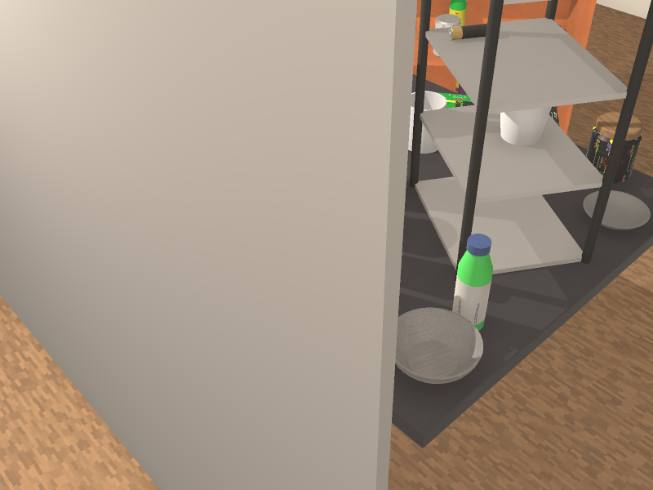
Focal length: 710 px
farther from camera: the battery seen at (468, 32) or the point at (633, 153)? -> The more distant is the point at (633, 153).
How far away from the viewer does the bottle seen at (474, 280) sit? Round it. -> I'd estimate 91 cm.
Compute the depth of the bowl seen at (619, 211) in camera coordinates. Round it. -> That's 117 cm.
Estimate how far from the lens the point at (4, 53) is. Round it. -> Roughly 110 cm from the viewpoint.
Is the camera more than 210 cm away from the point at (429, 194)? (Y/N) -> N
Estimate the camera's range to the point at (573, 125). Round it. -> It's 307 cm away.
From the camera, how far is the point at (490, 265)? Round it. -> Approximately 92 cm.
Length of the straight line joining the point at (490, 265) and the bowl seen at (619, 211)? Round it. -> roughly 38 cm
